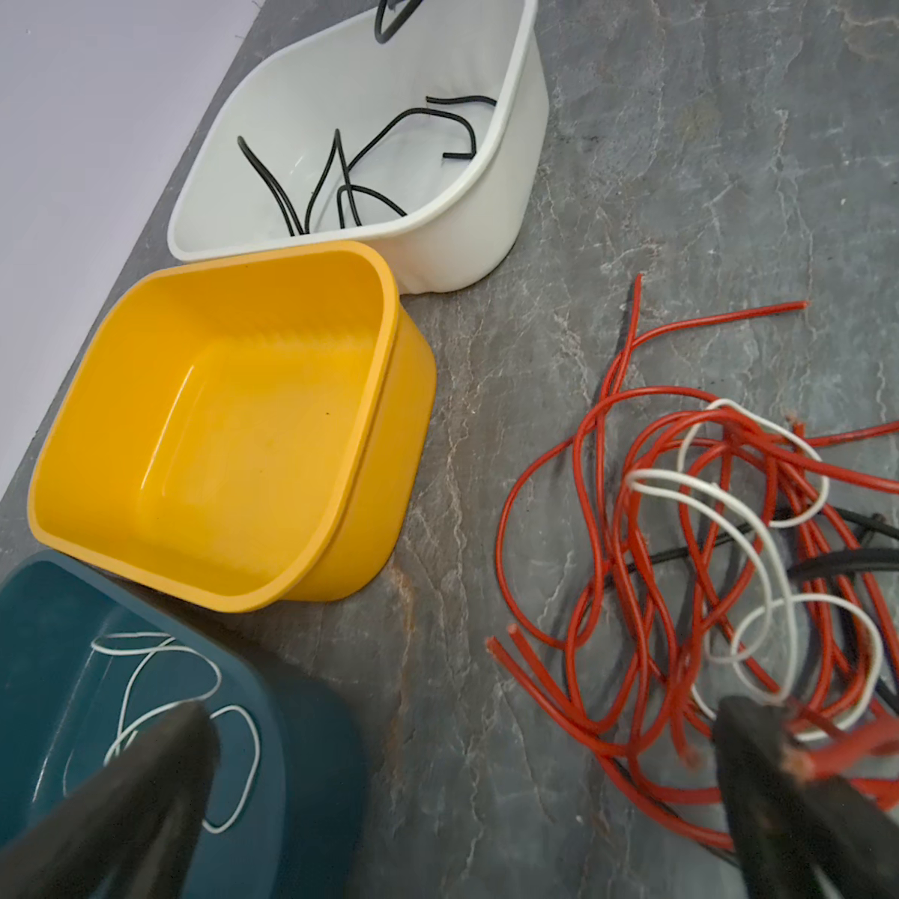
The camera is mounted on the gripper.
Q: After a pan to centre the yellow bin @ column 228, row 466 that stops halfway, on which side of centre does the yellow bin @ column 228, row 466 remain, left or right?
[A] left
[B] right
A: A
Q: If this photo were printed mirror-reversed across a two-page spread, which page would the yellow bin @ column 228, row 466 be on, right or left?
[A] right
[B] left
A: A
